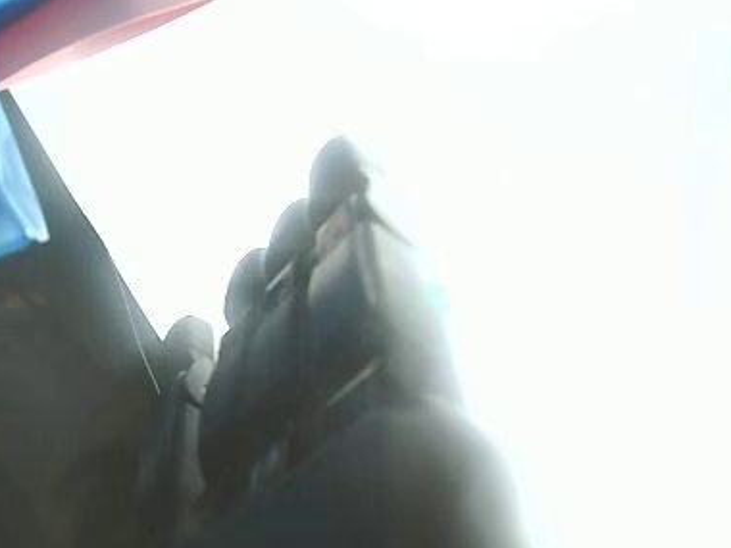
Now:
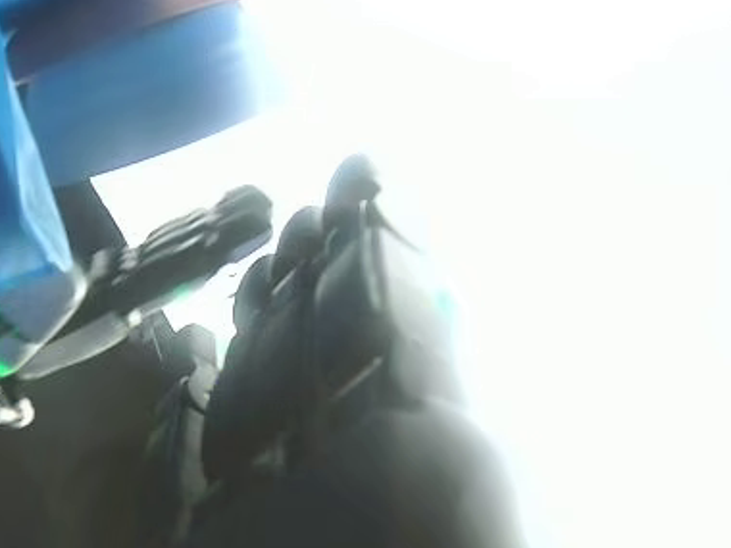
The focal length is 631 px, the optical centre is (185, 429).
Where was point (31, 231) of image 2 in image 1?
[8, 204]
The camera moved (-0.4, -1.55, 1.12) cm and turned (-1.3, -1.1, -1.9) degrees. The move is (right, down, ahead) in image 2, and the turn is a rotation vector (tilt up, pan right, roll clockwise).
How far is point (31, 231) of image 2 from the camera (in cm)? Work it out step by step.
Match in image 1: (8, 204)
Lens distortion: small
With the camera's turn undone = (8, 204) rotated by (1.3, 1.1, 1.9) degrees = (27, 183)
Parallax in y = 183 − 231 = -48 px
Pixels from centre = 183 − 429 = -246 px
Depth = (focal length × move down − pixels from centre × move ahead) ÷ parallax = (631 × (-1.55) − (-246) × 1.12) ÷ (-48) = (-978.05 − (-275.52)) ÷ (-48) = -702.53 ÷ (-48) = 14.6 cm
